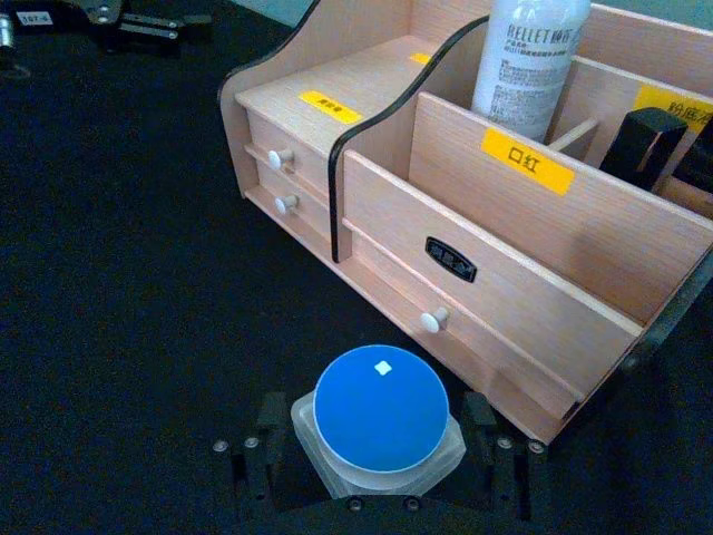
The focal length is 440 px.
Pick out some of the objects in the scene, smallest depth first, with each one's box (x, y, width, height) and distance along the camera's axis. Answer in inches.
wooden desk organizer: [221, 0, 492, 444], 6.9 in
white bottle: [472, 0, 118, 143], 8.0 in

